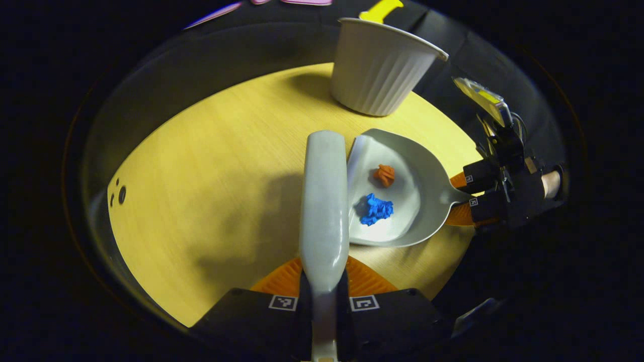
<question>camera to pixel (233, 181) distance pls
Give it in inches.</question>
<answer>8.1</answer>
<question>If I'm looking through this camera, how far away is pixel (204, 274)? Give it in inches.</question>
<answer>5.7</answer>
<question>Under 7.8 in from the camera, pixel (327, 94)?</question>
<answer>no</answer>
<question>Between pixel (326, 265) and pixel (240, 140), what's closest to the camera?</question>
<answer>pixel (326, 265)</answer>
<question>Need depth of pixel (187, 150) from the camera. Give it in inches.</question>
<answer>8.1</answer>
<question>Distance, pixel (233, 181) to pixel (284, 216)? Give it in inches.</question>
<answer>3.7</answer>
